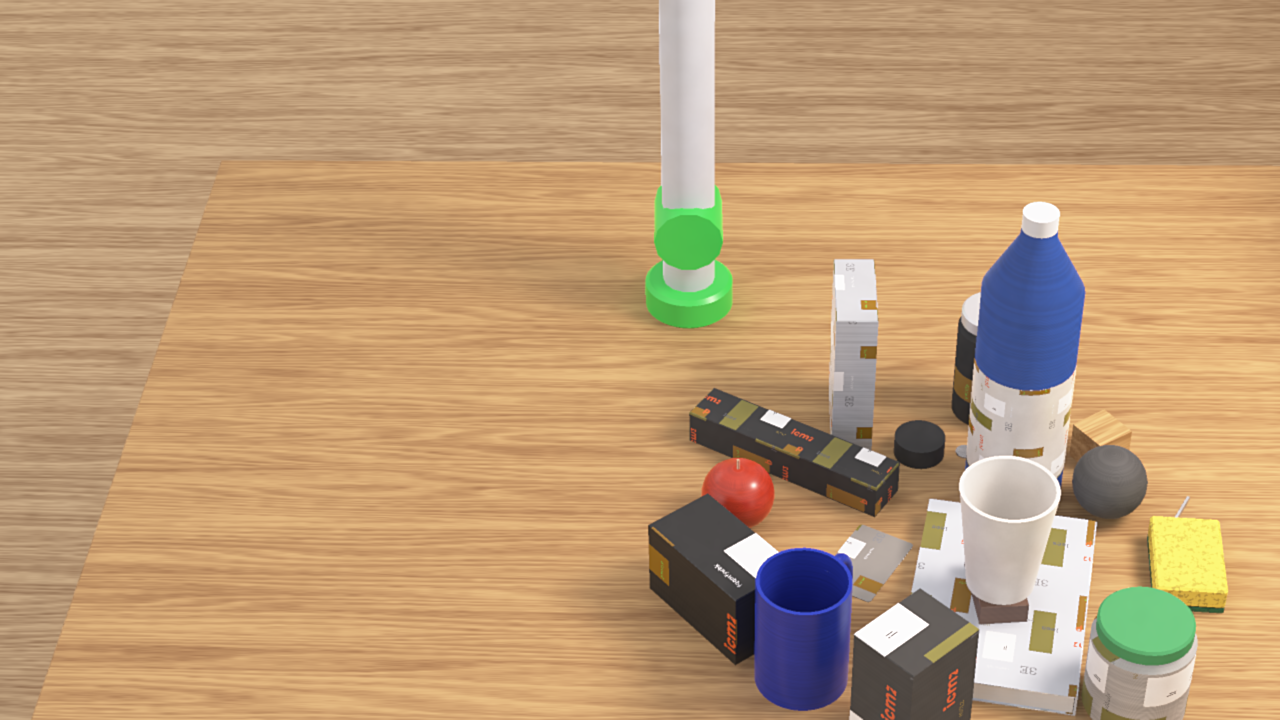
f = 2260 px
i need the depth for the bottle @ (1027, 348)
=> 1.92 m
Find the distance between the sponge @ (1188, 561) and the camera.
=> 1.96 m
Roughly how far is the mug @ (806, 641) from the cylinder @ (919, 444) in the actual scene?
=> 0.34 m
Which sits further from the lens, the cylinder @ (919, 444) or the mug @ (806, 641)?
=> the cylinder
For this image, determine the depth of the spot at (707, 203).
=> 2.22 m
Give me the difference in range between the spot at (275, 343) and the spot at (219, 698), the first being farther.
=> 0.38 m
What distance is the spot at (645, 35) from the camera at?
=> 4.21 m
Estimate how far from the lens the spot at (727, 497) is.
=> 2.01 m
